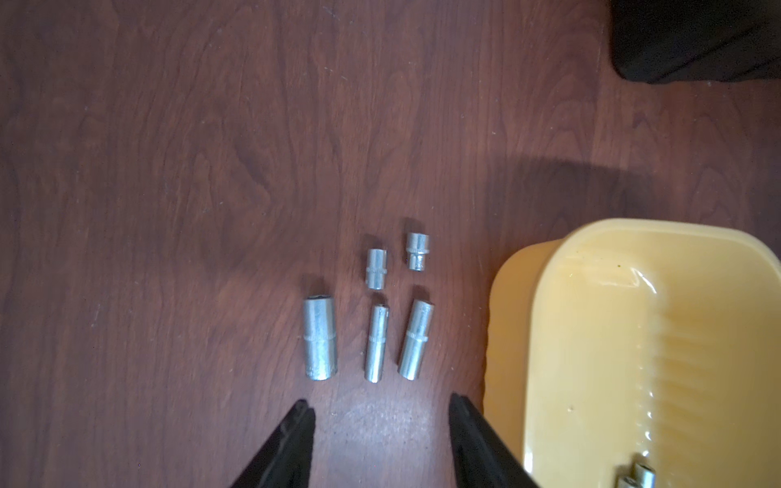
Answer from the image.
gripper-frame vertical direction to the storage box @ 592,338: down
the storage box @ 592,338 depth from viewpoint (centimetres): 21.0
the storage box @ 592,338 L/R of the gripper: right
